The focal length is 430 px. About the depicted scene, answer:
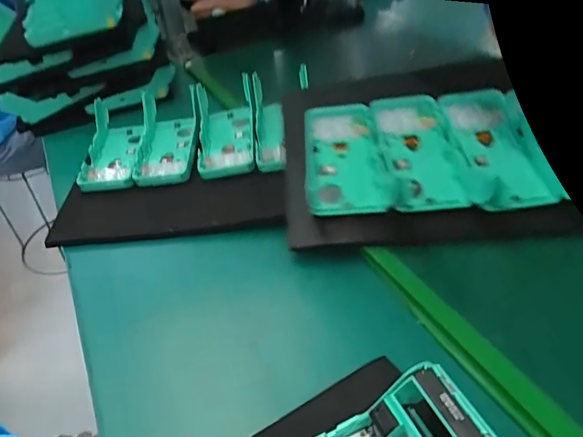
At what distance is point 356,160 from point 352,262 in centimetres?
11.3

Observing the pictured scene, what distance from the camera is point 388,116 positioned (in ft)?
1.633

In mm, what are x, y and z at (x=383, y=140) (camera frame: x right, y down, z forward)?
(100, -86, 485)

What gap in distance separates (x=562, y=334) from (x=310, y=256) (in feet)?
0.959

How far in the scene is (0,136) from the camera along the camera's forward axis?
3.316 feet

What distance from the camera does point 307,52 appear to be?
3.557 ft

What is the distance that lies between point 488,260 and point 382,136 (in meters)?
0.171

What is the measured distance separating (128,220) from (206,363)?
0.767ft

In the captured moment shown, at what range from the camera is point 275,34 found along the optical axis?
0.956m

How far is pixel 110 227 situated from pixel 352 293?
362 mm

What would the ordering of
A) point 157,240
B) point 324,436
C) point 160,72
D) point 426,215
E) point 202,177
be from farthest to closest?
1. point 160,72
2. point 202,177
3. point 157,240
4. point 426,215
5. point 324,436

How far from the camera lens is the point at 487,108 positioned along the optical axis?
0.508 meters

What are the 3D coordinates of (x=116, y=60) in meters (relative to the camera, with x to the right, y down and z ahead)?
(-0.290, -0.262, 0.691)

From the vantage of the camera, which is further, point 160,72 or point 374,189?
point 160,72

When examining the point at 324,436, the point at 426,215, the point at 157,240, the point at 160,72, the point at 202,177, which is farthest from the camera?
the point at 160,72

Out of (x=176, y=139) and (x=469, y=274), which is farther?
(x=176, y=139)

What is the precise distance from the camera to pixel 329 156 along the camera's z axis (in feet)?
1.642

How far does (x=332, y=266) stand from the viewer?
0.460 metres

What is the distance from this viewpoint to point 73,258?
480 millimetres

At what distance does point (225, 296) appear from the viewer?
50.5 cm

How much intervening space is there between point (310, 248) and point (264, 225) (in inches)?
2.34

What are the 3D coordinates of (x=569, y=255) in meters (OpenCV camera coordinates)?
(0.286, 0.038, 0.470)

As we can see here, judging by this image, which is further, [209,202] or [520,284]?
[209,202]
